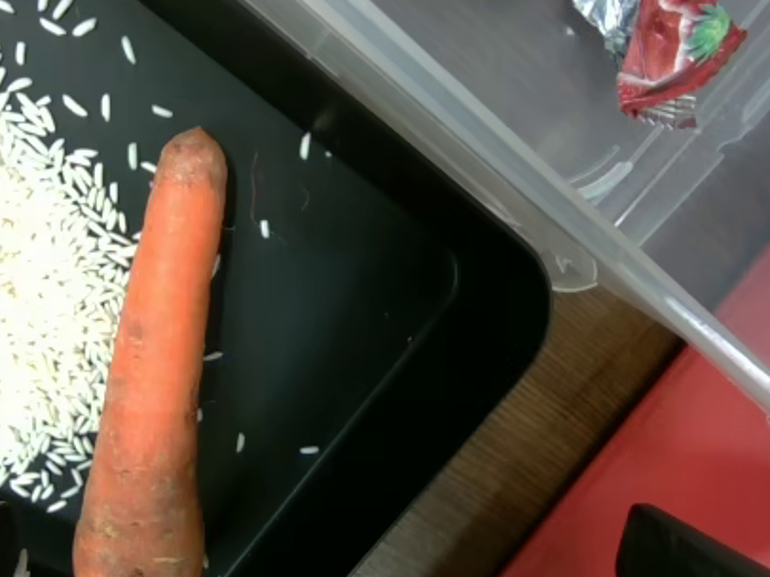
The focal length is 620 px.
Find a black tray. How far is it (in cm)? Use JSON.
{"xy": [382, 306], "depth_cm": 19.7}
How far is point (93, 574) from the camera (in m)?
0.173
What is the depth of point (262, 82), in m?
0.164
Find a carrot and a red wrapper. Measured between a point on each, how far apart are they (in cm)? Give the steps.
Carrot: at (137, 553), depth ≈ 17.0 cm
Red wrapper: at (689, 38), depth ≈ 15.7 cm
Difference in the image plane ≈ 20.0 cm
Depth difference = 17.0 − 15.7 = 1.3 cm
Straight-line distance = √(difference in the image plane² + depth difference²) = √(20.0² + 1.3²) = 20.0 cm
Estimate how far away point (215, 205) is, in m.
0.162
